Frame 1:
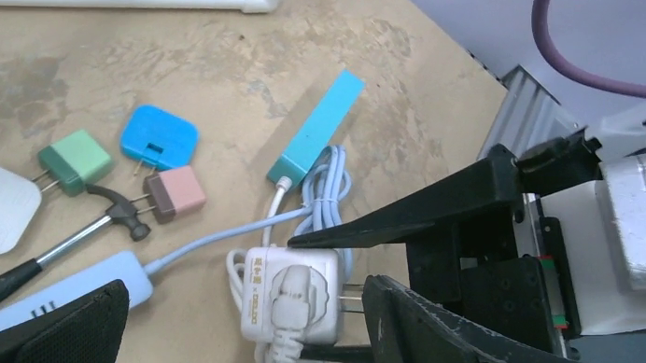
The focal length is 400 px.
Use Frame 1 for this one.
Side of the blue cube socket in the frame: left.
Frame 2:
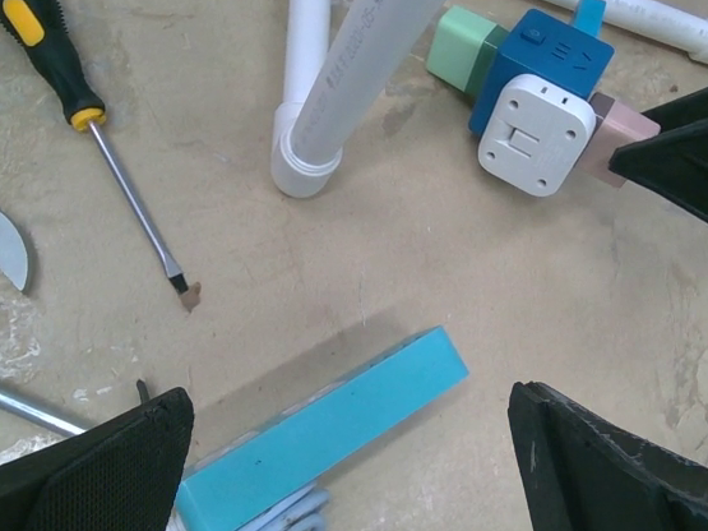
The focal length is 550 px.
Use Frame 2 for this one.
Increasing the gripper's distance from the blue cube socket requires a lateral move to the left.
